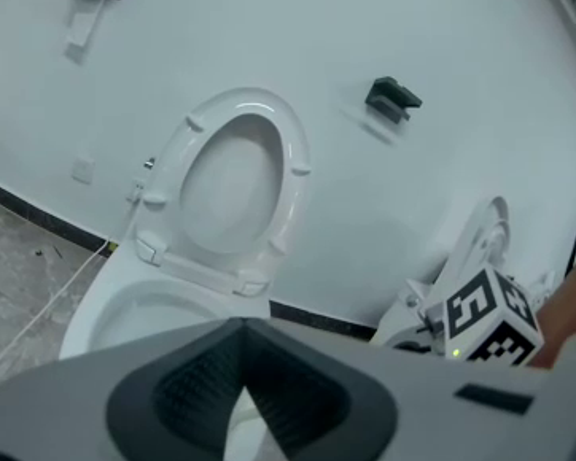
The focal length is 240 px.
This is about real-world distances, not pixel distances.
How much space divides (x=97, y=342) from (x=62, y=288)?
577mm

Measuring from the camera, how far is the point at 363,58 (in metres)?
0.75

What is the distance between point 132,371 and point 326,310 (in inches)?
48.21

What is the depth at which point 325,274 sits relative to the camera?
43.57 inches

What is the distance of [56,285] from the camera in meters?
0.62

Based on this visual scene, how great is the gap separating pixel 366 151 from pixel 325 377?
37.67 inches

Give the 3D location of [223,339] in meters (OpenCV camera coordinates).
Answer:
(-0.025, 0.045, 0.091)

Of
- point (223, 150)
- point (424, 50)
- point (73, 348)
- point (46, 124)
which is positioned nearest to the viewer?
point (73, 348)

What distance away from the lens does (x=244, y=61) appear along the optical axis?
67.8 centimetres

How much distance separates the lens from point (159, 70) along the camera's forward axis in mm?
627

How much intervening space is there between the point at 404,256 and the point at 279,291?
2.092 feet

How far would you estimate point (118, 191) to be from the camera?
76.8 centimetres

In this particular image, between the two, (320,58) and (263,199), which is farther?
(320,58)

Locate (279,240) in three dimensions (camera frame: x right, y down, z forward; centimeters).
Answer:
(-2.0, 2.4, 55.1)

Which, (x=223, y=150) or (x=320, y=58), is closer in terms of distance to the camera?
(x=223, y=150)

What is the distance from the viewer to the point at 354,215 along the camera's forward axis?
1.01 metres

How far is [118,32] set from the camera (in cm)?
52.9

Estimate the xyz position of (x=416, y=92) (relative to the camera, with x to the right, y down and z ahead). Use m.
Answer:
(0.542, -0.540, 0.848)

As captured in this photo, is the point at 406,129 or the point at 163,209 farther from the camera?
the point at 406,129

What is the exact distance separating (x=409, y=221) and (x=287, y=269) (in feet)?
1.99

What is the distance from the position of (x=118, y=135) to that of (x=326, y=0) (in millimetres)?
910

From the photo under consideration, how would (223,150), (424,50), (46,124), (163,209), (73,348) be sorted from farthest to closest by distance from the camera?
(424,50)
(46,124)
(223,150)
(163,209)
(73,348)

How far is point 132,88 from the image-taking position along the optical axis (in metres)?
0.63
